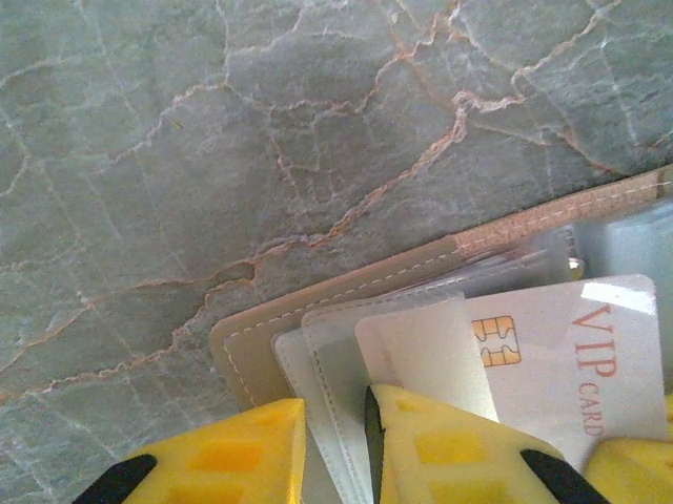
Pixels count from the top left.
At what distance from the camera does the credit card near (557, 357) appear?
Answer: 83 millimeters, roughly.
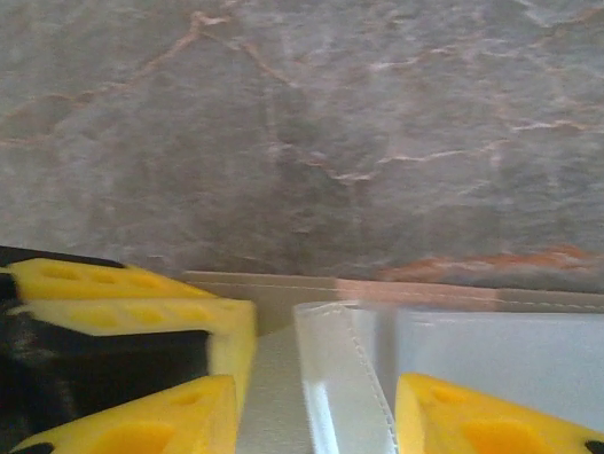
At what distance from the camera does the point at (108, 439) appear?
Answer: 70 millimeters, roughly.
